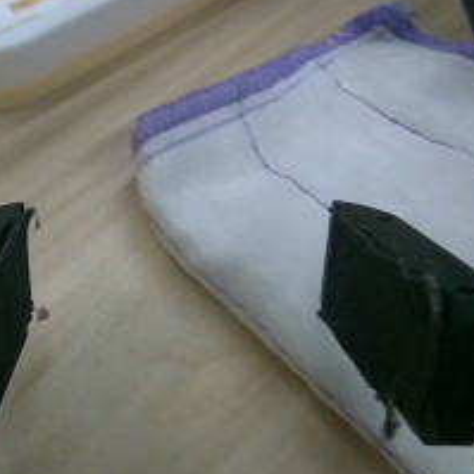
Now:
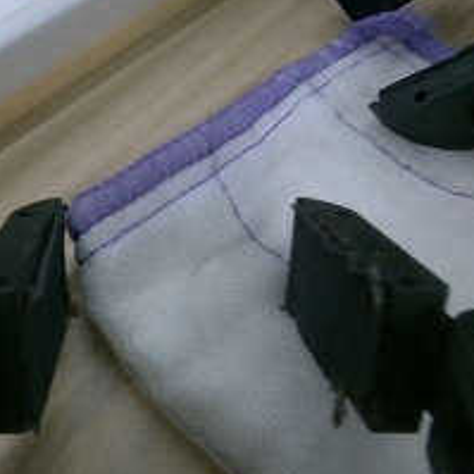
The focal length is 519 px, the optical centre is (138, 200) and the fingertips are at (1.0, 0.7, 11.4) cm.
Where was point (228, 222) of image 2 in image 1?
[249, 151]
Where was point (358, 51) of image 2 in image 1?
[357, 39]
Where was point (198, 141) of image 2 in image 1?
[231, 89]
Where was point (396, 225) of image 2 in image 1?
[381, 164]
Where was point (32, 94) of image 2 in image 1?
[95, 56]
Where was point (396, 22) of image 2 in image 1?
[388, 12]
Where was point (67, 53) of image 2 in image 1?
[125, 27]
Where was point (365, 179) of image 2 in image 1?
[359, 131]
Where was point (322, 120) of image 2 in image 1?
[326, 87]
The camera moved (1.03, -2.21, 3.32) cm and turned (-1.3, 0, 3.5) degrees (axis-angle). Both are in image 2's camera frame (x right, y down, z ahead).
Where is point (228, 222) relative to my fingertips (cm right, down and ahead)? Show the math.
Match in image 1: (249, 151)
Lens distortion: small
With the camera's turn undone = (249, 151) rotated by (1.3, 0, -3.5) degrees = (246, 132)
Shift in y = 132 - 222 = -90 px
Pixels from centre = 132 - 200 = -68 px
Depth = (focal length * move down - pixels from centre * move ahead) / shift = (519 * (-2.21) - (-68) * 3.32) / (-90) = (-1146.99 - (-225.76)) / (-90) = -921.23 / (-90) = 10.2 cm
Right of the camera = (x - centre x) * depth / focal length = (228 - 138) * 10.2 / 519 = 1.8 cm
Down from the camera = (y - centre y) * depth / focal length = (222 - 200) * 10.2 / 519 = 0.4 cm
Offset = (right, down, depth) - fingertips = (1.8, 0.4, 10.2) - (1.0, 0.7, 11.4) = (0.8, -0.3, -1.2) cm
Between the fingers? yes
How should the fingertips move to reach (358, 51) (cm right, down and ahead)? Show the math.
Match in image 1: (357, 39)
Lens distortion: small
With the camera's turn undone = (357, 39) rotated by (1.3, 0, -3.5) degrees = (348, 13)
Shift in y = 13 - 51 = -38 px
Pixels from centre = 13 - 200 = -187 px
Depth = (focal length * move down - pixels from centre * move ahead) / shift = (519 * (-2.21) - (-187) * 3.32) / (-38) = (-1146.99 - (-620.84)) / (-38) = -526.15 / (-38) = 13.8 cm
Right of the camera = (x - centre x) * depth / focal length = (358 - 138) * 13.8 / 519 = 5.8 cm
Down from the camera = (y - centre y) * depth / focal length = (51 - 200) * 13.8 / 519 = -4.0 cm
Offset = (right, down, depth) - fingertips = (5.8, -4.0, 13.8) - (1.0, 0.7, 11.4) = (4.8, -4.7, 2.4) cm
Between the fingers? no
